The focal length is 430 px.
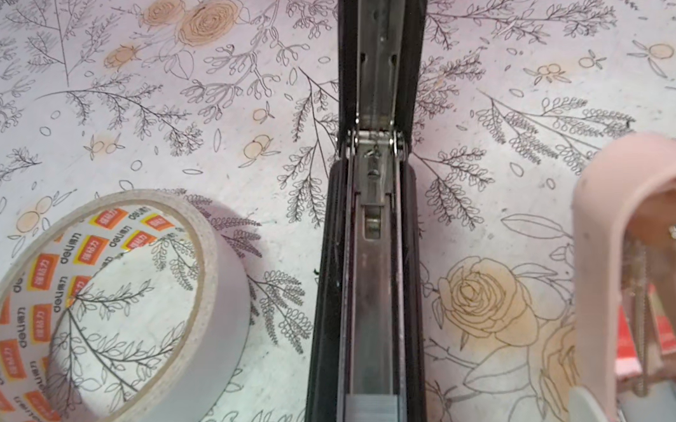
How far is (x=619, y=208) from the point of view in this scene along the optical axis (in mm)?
68

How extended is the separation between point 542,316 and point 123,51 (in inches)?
10.62

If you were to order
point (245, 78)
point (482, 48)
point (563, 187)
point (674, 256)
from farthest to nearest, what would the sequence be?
1. point (245, 78)
2. point (482, 48)
3. point (563, 187)
4. point (674, 256)

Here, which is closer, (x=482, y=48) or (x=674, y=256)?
(x=674, y=256)

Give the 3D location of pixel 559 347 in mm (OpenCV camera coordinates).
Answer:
(67, 39, 120)

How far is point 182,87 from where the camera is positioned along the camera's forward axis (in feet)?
0.794

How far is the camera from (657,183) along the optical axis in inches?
2.56

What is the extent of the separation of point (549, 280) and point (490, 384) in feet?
0.123

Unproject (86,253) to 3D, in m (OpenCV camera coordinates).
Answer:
(-0.101, 0.017, 0.181)

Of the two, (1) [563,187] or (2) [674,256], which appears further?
(1) [563,187]

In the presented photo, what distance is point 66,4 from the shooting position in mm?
330

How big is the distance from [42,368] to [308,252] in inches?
4.29

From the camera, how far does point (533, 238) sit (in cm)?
14.2

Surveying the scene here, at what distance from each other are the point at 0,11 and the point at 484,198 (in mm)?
385

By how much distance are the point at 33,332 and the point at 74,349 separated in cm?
1.5

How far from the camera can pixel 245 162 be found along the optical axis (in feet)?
0.655

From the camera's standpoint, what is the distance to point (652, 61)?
0.166 meters

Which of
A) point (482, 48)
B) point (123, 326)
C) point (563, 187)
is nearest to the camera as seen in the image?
point (563, 187)

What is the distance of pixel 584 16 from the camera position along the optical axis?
19.0cm

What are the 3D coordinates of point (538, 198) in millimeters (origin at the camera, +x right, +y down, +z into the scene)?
(72, -4, 149)

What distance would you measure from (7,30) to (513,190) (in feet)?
1.185

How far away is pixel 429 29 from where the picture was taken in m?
0.213

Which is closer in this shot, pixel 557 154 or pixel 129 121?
pixel 557 154
